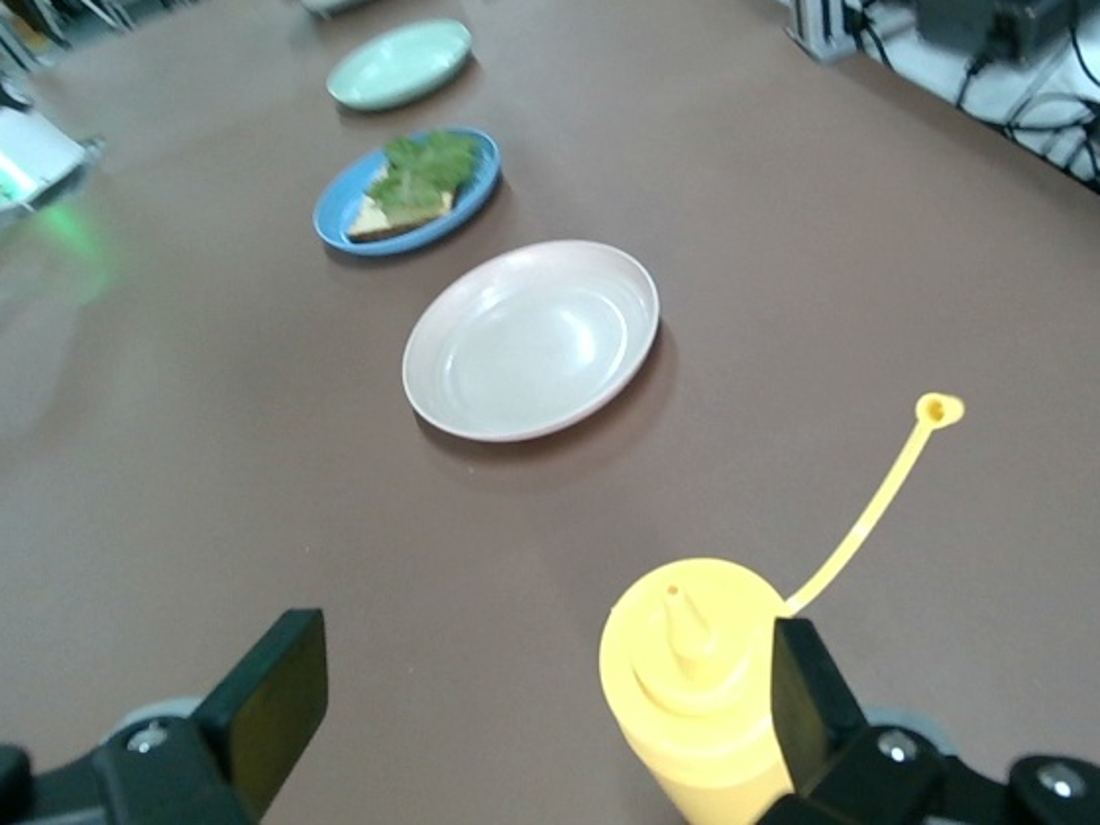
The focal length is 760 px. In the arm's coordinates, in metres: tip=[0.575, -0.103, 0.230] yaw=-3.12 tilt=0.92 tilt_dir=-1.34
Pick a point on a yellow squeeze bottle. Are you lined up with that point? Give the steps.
Yellow squeeze bottle: at (686, 639)
Spot straight below the gripper: (636, 741)
Error right in the picture ≈ 0.019 m
Error up in the picture ≈ 0.021 m
Picture right, in the arm's axes = (cos(yaw), sin(yaw)) = (cos(-3.12), sin(-3.12)) = (-1.000, -0.022)
Picture up, in the arm's axes = (-sin(yaw), cos(yaw)) = (0.022, -1.000)
Move = error right × picture right + error up × picture up = 0.019 × (-1.000, -0.022) + 0.021 × (0.022, -1.000) = (-0.019, -0.021) m
New position = tip + move = (0.575, -0.103) + (-0.019, -0.021) = (0.556, -0.124) m
Distance to move = √((-0.019)² + (-0.021)²) = 0.028 m
Lined up (within 0.02 m)? 0.028 ≥ 0.02, so no
